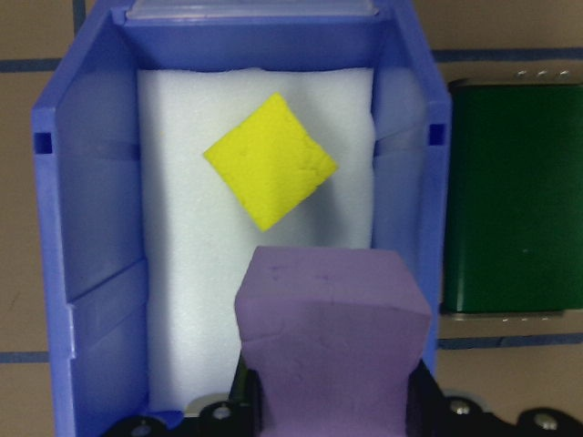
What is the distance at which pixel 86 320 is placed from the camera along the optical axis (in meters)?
0.235

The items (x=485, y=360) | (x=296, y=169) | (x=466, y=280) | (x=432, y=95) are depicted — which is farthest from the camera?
(x=485, y=360)

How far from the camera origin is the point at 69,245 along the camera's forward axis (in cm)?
22.1

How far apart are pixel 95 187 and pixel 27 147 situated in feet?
0.458

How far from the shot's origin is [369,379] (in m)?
0.132

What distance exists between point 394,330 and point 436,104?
0.124 m

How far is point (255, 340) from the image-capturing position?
13.2 centimetres

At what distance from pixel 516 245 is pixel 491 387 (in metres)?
0.157

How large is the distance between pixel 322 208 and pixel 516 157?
0.445ft

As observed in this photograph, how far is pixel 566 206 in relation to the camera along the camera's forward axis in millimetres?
279

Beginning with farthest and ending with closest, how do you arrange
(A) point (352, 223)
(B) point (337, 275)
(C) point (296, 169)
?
(A) point (352, 223) > (C) point (296, 169) > (B) point (337, 275)

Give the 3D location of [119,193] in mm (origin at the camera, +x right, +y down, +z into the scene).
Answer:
(-116, -17, 280)

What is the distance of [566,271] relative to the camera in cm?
28.4

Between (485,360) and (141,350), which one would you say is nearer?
(141,350)

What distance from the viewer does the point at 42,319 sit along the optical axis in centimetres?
35.7

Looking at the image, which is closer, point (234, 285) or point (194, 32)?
point (194, 32)

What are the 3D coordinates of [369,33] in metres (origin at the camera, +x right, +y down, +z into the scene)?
(0.049, -0.121, 0.275)

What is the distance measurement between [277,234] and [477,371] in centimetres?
21.6

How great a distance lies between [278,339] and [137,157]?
22.3 centimetres

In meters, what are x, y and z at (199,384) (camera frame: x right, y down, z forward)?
(-0.075, 0.129, 0.328)

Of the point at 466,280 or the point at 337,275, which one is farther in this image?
the point at 466,280

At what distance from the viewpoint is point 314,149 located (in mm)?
251

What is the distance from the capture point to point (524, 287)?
28.5 centimetres
